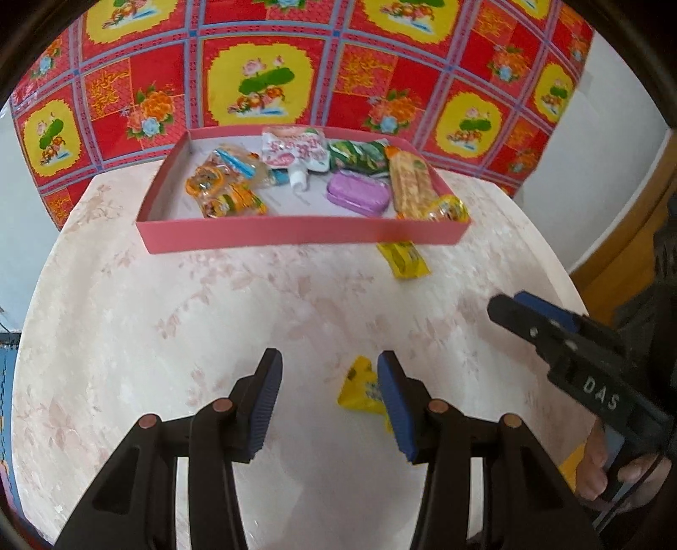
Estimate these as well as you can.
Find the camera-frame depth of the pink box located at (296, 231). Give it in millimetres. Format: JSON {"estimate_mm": 179}
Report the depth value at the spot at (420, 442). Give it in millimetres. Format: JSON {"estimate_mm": 64}
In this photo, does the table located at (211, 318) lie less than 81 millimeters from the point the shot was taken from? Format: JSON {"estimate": false}
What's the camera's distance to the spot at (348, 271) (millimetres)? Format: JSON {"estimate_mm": 189}
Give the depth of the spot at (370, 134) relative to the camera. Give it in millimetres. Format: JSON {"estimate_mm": 284}
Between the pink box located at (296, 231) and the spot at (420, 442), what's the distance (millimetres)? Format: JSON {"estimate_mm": 152}
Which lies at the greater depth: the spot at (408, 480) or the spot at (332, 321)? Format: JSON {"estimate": "spot at (332, 321)"}
